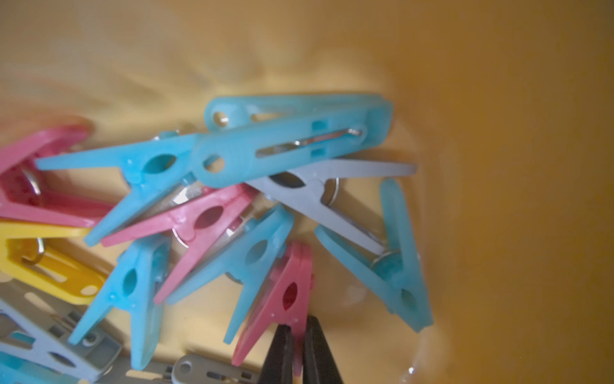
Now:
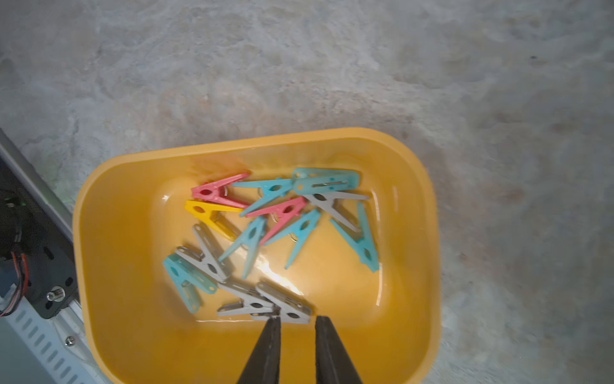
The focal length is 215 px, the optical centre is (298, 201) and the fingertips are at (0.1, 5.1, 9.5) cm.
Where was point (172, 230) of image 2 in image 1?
out of view
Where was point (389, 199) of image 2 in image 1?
[463, 169]
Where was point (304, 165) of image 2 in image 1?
[236, 88]
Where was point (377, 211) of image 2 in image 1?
[432, 199]
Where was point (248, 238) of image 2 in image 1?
[125, 293]
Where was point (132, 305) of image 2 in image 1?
out of view
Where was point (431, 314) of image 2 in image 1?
out of view
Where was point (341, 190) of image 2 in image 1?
[344, 156]
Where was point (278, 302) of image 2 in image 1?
out of view
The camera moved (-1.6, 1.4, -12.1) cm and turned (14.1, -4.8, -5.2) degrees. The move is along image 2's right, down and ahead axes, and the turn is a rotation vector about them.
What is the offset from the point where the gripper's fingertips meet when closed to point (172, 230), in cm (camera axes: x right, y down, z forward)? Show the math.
In image 1: out of view, so can't triangulate
Depth: about 21.7 cm
Right of the camera: about -12.8 cm
Down from the camera: about 2.7 cm
Offset = (right, down, depth) - fingertips = (-12.8, 2.7, 21.7) - (0.1, 5.1, 9.5) = (-12.9, -2.4, 12.2) cm
Would the fingertips close on that exact spot? no
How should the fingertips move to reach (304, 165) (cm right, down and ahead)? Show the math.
In image 1: (236, 88)
Lens distortion: small
Without the rotation = (236, 88) rotated by (-14.1, 4.8, 5.2) degrees = (267, 146)
Parallax in x = 267 - 304 = -37 px
Pixels from centre = 267 - 298 = -31 px
Depth = (focal length * move right - pixels from centre * move ahead) / parallax = (215 * (-1.6) - (-31) * (-12.1)) / (-37) = (-344 - 375.1) / (-37) = -719.1 / (-37) = 19.4 cm
Right of the camera: about 0.5 cm
Down from the camera: about -3.0 cm
Offset = (right, down, depth) - fingertips = (0.5, -3.0, 19.4) - (0.1, 5.1, 9.5) = (0.4, -8.1, 9.9) cm
Would the fingertips close on that exact spot? no
